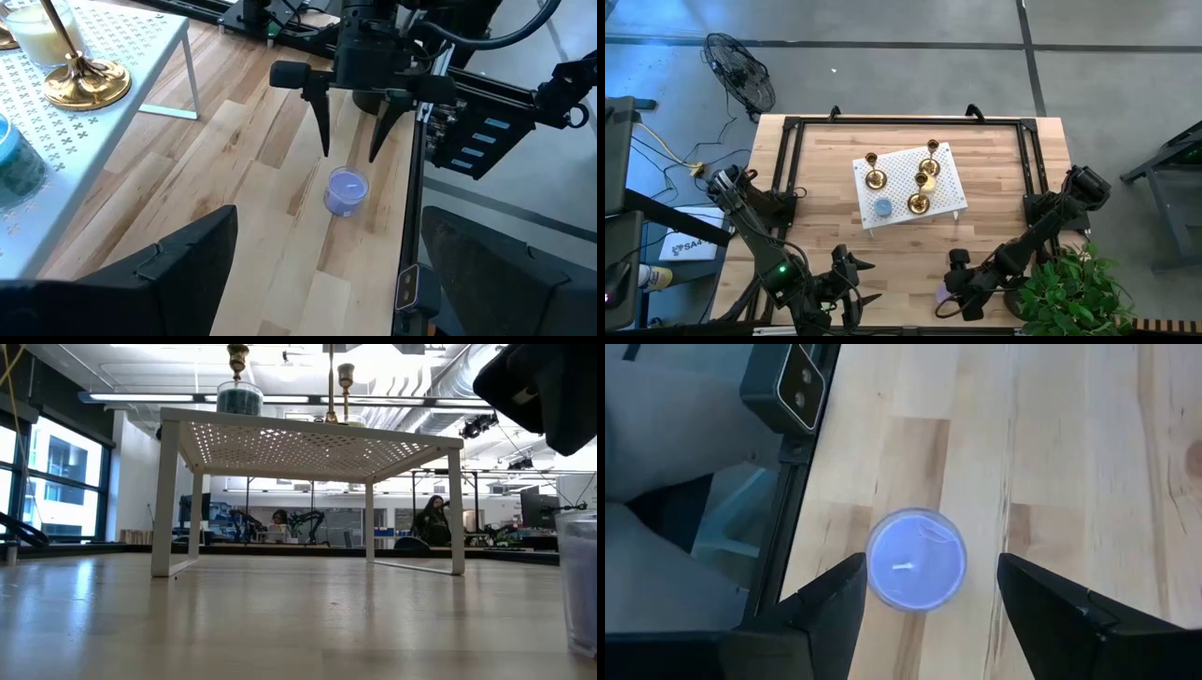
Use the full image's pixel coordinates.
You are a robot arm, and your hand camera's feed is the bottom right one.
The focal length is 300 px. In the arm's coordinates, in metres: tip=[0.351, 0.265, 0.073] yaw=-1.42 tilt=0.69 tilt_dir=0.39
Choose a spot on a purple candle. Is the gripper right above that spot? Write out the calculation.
Purple candle: pixel (915, 558)
Going straight down, the gripper lands at: (947, 576)
Offset right in the image ≈ -0.016 m
Offset up in the image ≈ 0.008 m
Image right, in the arm's axes = (cos(yaw), sin(yaw)) = (cos(-1.42), sin(-1.42)) = (0.150, -0.989)
Image up, in the arm's axes = (-sin(yaw), cos(yaw)) = (0.989, 0.150)
Move = offset right · image right + offset up · image up = -0.016 · (0.150, -0.989) + 0.008 · (0.989, 0.150) = (0.006, 0.017) m
Goal = tip + move = (0.351, 0.265) + (0.006, 0.017) = (0.357, 0.282) m
Length of the move = √(0.006² + 0.017²) = 0.018 m
Lined up (within 0.02 m)? 0.018 < 0.02, so yes
